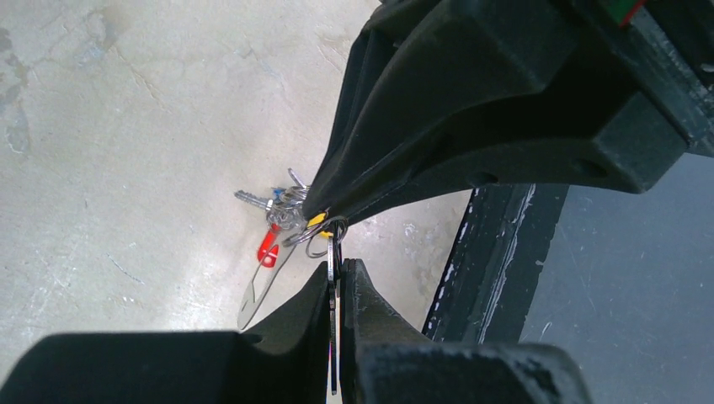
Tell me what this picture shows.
A black robotic gripper is near a bunch of keys and small items on metal rings, above a scuffed pale surface with a dark-edged grey area to the right.

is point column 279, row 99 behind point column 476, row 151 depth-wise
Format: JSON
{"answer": true}

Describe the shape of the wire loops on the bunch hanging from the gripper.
The wire loops are round rings.

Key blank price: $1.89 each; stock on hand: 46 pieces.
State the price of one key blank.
$1.89

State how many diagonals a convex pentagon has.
A convex pentagon has five diagonals.

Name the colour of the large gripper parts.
Black

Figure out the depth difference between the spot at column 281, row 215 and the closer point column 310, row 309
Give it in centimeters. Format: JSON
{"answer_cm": 22.9}

